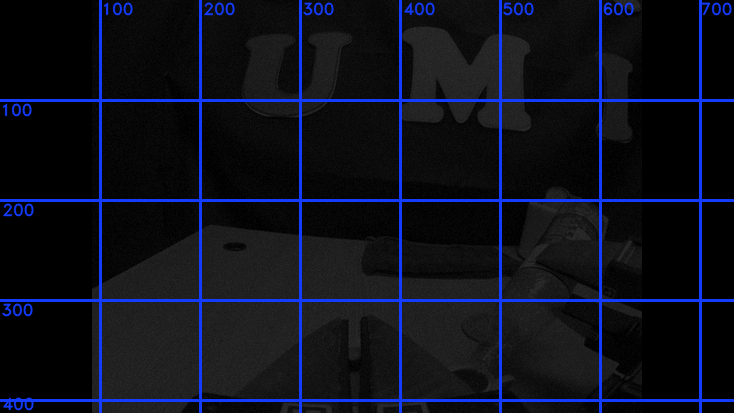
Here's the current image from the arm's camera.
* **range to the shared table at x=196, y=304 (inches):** 15.5
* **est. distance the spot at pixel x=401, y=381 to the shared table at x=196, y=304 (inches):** 16.4
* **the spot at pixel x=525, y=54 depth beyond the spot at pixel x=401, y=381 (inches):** 22.9
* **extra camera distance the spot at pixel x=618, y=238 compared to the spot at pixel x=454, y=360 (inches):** 11.4
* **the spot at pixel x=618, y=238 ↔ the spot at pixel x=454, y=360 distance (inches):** 25.6
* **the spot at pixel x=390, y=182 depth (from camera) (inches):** 30.3
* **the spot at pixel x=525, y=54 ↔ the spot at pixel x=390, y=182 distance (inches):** 22.3
